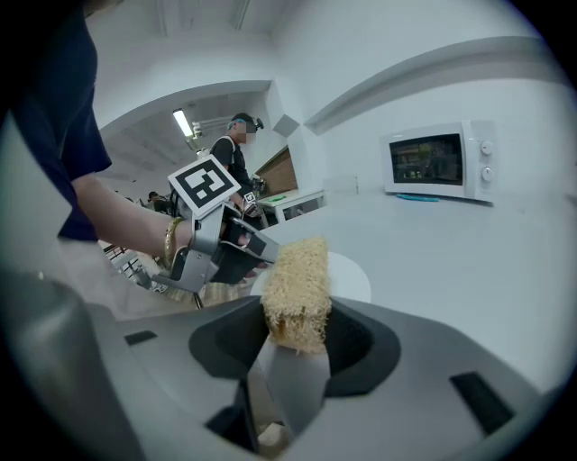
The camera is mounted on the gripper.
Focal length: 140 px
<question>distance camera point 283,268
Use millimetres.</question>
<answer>103</answer>
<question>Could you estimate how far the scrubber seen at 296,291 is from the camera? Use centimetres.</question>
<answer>9.0</answer>
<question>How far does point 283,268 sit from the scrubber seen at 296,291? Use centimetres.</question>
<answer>2.1</answer>
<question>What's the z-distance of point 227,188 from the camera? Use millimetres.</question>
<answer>145</answer>
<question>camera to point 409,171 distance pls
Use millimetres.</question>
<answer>390</answer>
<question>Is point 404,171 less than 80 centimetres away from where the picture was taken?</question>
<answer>Yes</answer>
